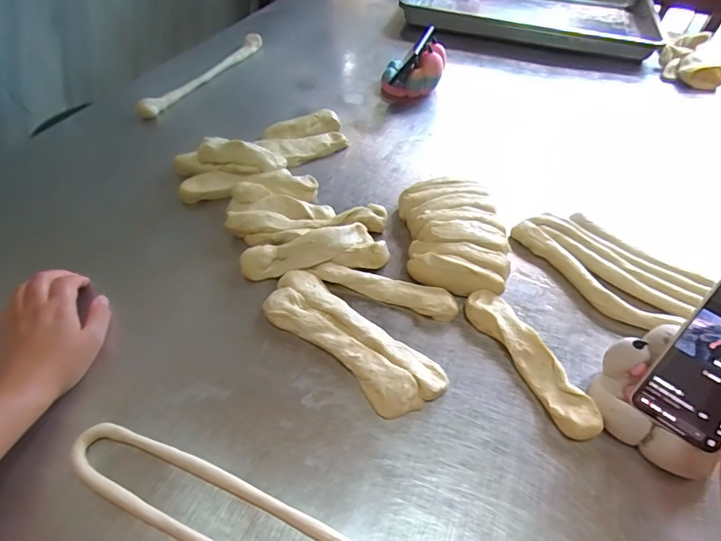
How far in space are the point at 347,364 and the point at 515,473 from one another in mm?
175

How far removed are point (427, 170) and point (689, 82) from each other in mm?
653

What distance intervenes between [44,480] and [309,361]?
9.31 inches

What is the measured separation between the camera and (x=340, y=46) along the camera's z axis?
0.909 metres

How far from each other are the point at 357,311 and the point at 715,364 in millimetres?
319

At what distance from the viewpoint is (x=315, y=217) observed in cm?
53.7

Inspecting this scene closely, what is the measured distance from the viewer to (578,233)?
1.794 ft

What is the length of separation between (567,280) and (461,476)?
0.881 ft

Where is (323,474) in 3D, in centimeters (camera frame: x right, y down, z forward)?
(-3.1, 17.3, 36.6)

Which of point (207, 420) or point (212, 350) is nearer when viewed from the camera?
point (207, 420)

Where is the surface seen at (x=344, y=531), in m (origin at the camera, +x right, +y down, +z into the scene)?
(-0.013, 0.205, 0.340)

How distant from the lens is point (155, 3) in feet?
3.617

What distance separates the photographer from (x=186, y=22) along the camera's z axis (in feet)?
3.996

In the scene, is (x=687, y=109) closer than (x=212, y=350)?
No

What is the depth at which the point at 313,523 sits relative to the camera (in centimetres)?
33.7

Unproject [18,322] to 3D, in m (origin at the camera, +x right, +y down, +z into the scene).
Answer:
(-0.310, 0.047, 0.392)

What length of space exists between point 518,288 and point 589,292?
78 mm

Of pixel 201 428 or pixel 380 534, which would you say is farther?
pixel 201 428

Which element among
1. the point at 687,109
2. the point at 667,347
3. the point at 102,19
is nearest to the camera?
the point at 667,347

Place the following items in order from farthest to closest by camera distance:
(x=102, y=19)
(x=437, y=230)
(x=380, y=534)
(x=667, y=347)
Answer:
(x=102, y=19)
(x=437, y=230)
(x=667, y=347)
(x=380, y=534)

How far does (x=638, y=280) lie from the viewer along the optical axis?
0.505m

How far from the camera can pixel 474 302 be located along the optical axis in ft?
1.532

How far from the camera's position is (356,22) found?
3.267 ft
